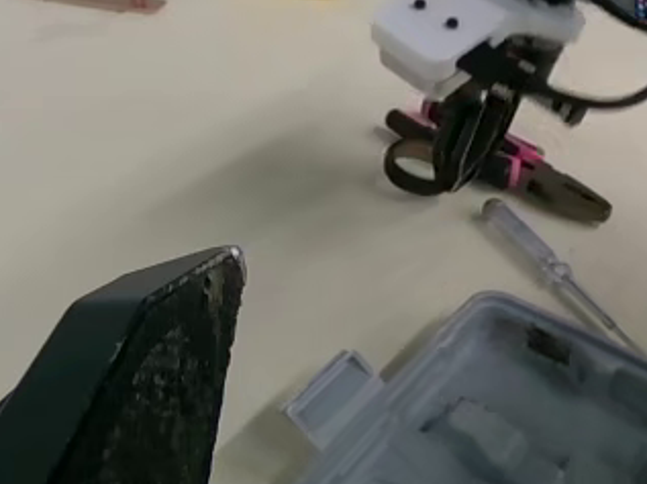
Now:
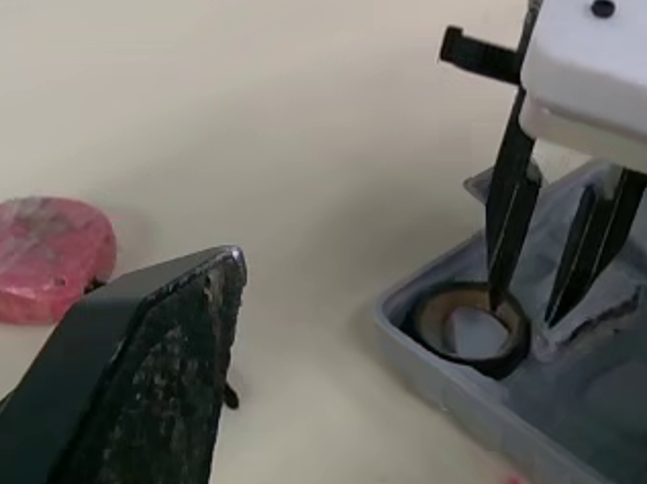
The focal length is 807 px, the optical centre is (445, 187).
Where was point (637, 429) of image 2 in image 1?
out of view
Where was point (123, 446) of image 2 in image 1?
on the gripper
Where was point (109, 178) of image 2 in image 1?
out of view
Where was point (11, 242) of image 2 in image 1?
out of view
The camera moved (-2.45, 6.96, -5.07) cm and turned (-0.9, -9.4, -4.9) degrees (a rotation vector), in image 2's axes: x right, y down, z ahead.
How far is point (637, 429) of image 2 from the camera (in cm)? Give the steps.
In image 1: out of view, so can't triangulate
Estimated depth ~ 26.2 cm
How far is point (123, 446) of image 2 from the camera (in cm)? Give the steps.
In image 1: it moves with the camera, so can't triangulate
Estimated depth ~ 6.5 cm
